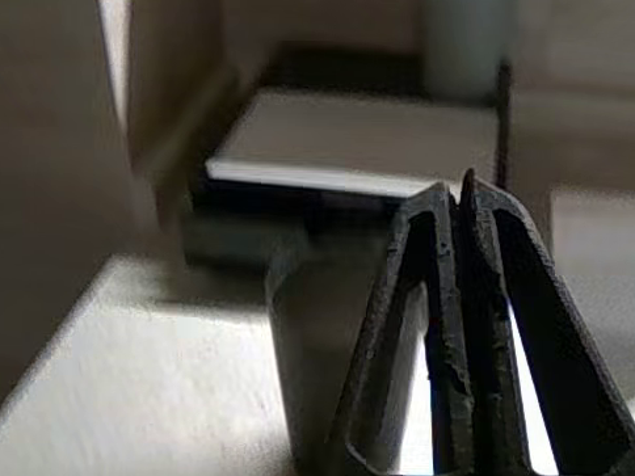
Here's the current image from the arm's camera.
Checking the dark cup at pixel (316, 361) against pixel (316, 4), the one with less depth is the dark cup at pixel (316, 361).
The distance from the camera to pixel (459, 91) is 75.7cm.
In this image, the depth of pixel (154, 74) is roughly 72.2cm.
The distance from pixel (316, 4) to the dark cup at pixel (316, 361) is 51.6cm.
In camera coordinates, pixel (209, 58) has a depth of 84.4cm.
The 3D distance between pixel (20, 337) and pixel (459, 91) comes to 46.2cm.
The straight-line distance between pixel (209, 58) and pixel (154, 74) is 13.1cm.
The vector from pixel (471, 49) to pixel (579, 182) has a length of 15.7cm.
